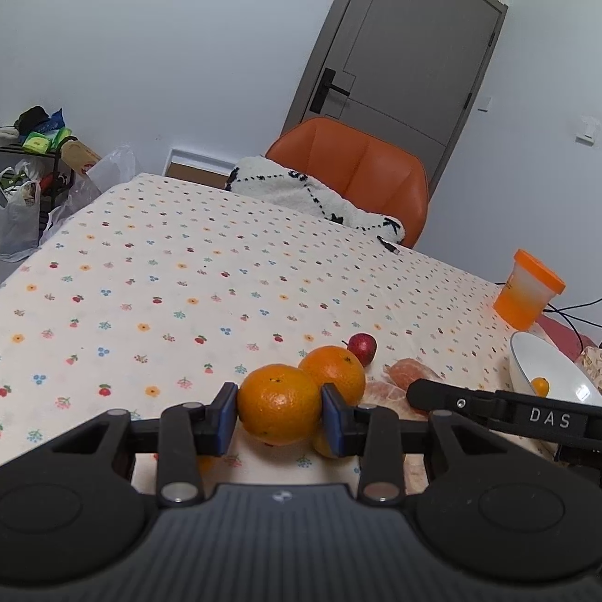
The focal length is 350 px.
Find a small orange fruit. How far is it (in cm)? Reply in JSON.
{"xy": [278, 398], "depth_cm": 13.2}
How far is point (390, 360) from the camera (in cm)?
26.6
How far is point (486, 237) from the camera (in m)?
1.264
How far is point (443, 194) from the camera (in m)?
1.604
